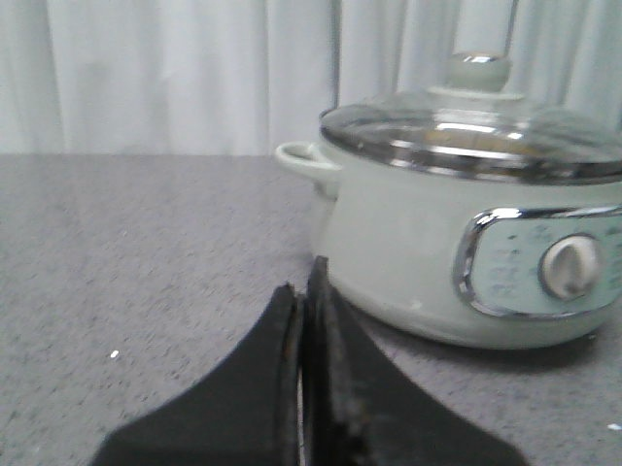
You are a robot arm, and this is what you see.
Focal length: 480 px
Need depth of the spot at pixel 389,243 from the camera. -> I'd say 31.2 cm.
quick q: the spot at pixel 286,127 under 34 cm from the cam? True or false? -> False
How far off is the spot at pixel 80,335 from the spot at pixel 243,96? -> 52.6 cm
